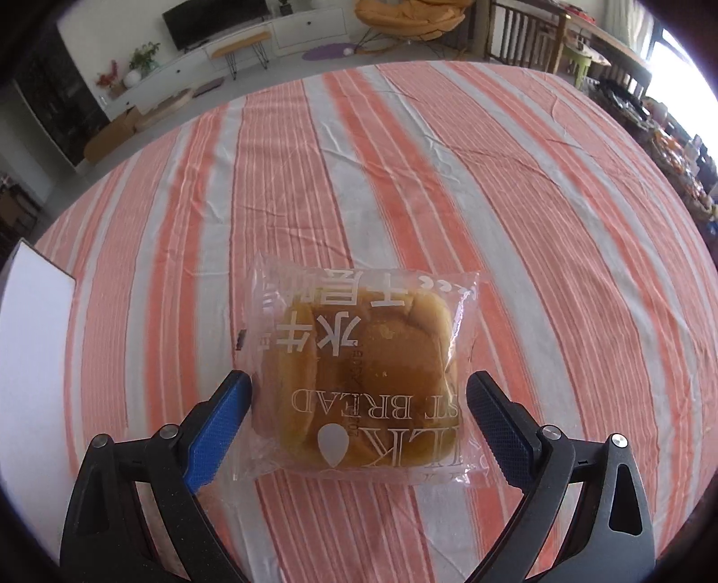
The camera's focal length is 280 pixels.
Q1. What's the depth to the bagged bread at column 364, row 386? I need it in millimetres. Use a full sentence.
A1. From the viewpoint of this photo, the bagged bread at column 364, row 386 is 94 mm away.

Q2. The spot at pixel column 518, row 310 or the spot at pixel column 379, row 178, which one's closer? Use a full sentence.
A2. Comparing the spot at pixel column 379, row 178 and the spot at pixel column 518, row 310, the smaller distance from the camera belongs to the spot at pixel column 518, row 310.

Q3. How do the spot at pixel column 234, row 272 and the spot at pixel column 294, row 481 compare, which is closer to the camera? Use a full sentence.
A3. Of the spot at pixel column 234, row 272 and the spot at pixel column 294, row 481, the shallower in depth is the spot at pixel column 294, row 481.

Q4. Depth-wise, the spot at pixel column 455, row 127 or the spot at pixel column 413, row 241: which comes first? Use a full sentence.
A4. For the spot at pixel column 455, row 127 versus the spot at pixel column 413, row 241, closer to the camera is the spot at pixel column 413, row 241.

Q5. The spot at pixel column 404, row 382 — depth? I need it in millimetres. Use a full sentence.
A5. The camera is separated from the spot at pixel column 404, row 382 by 94 mm.

Q6. Between the spot at pixel column 379, row 178 and the bagged bread at column 364, row 386, how far is it? I need it in millimetres. Use a full sentence.
A6. The direct distance between the bagged bread at column 364, row 386 and the spot at pixel column 379, row 178 works out to 159 mm.

